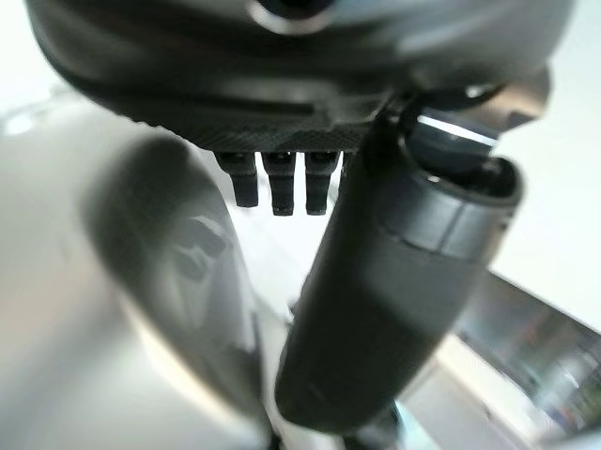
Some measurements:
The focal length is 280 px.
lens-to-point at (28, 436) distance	12 centimetres.
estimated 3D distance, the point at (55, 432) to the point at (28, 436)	1 centimetre.
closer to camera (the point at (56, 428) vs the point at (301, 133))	The point at (301, 133).
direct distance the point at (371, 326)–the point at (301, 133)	5 centimetres.
